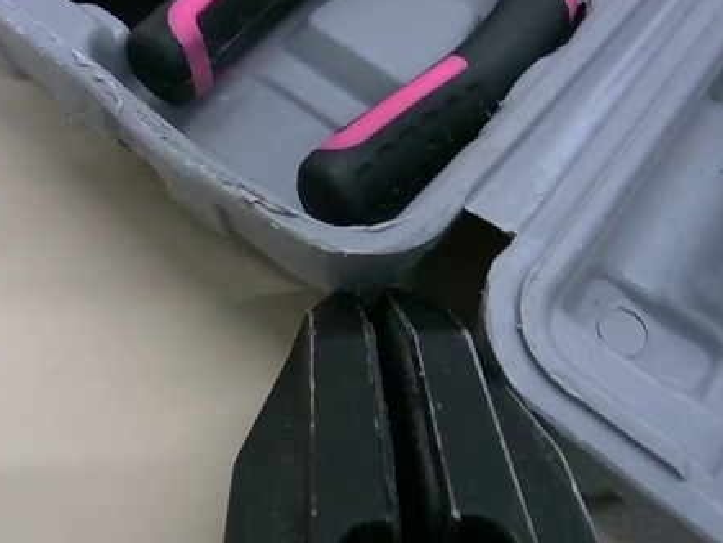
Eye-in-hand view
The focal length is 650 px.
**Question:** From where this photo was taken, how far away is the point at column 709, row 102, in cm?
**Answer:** 11.2 centimeters

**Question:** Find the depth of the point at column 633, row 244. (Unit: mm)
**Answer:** 97 millimeters

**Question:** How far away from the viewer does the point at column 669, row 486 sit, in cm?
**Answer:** 6.9 centimeters

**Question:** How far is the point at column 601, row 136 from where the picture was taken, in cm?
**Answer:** 9.1 centimeters

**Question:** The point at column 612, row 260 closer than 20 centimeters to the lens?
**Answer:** yes

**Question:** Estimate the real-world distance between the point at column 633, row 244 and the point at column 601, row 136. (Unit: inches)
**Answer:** 0.7 inches

